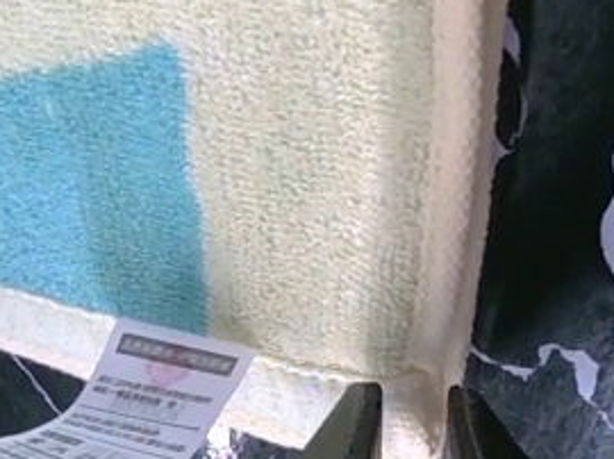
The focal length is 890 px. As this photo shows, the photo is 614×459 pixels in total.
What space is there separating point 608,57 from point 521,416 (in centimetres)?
7.0

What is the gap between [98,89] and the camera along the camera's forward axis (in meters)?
0.147

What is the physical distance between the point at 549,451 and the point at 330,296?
5.1 cm

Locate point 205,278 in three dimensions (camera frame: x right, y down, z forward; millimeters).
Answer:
(-17, 9, 159)

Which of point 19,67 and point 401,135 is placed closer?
point 401,135

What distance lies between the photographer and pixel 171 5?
132mm

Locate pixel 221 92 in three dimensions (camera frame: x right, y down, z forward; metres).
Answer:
(-0.012, -0.020, 0.136)

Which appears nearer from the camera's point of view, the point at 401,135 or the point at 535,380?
the point at 401,135

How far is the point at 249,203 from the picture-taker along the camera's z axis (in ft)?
0.474

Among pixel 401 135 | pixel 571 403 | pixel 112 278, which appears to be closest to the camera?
pixel 401 135

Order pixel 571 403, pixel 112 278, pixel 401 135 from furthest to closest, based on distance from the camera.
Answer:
pixel 112 278, pixel 571 403, pixel 401 135

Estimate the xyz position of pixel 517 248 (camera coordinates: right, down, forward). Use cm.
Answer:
(3.3, 0.3, 13.6)

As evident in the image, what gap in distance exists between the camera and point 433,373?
14.7 cm

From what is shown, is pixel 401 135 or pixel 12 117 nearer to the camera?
pixel 401 135

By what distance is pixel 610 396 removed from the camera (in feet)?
0.470

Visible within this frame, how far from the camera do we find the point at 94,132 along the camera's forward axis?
153 millimetres

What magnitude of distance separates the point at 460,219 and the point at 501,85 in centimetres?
2.0

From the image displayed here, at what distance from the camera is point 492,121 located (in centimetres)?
12.6

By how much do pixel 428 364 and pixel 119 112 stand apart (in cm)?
6.4

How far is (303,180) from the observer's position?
0.450ft

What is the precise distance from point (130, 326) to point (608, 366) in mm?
89

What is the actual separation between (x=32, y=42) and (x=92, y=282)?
0.047 metres

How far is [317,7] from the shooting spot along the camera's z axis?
0.121 meters
